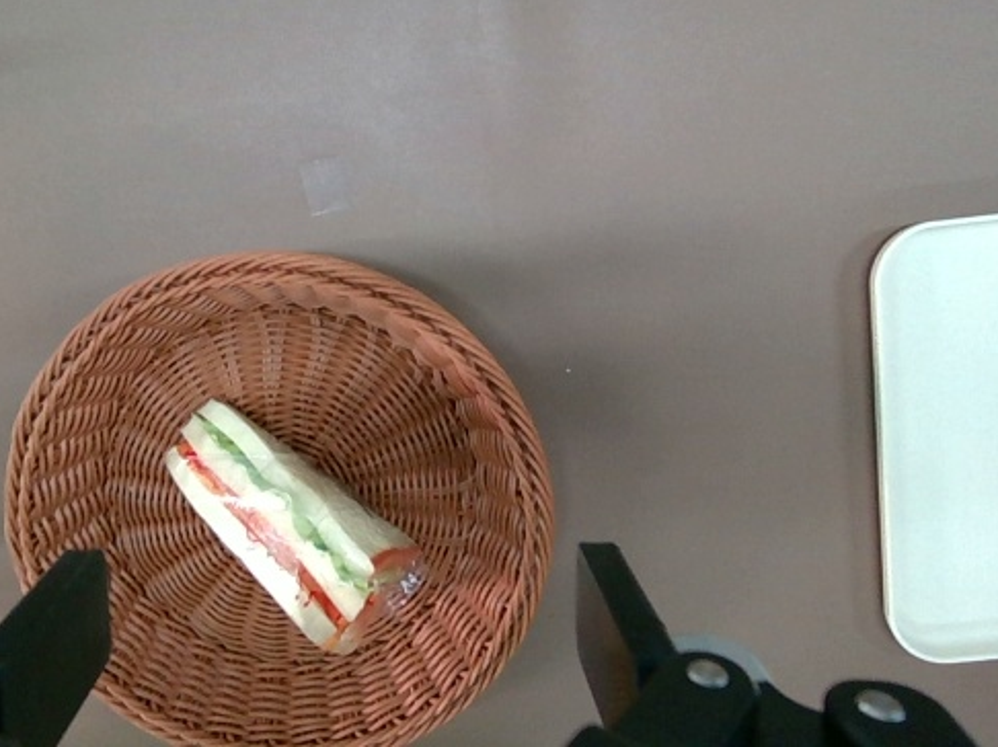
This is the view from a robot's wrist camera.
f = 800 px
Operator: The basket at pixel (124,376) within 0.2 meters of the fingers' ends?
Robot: nope
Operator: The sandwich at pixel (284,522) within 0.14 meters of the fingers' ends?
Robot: nope
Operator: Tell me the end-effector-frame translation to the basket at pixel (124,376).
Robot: left 0.144 meters, down 0.061 meters, forward 0.294 meters
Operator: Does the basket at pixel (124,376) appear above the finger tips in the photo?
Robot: yep
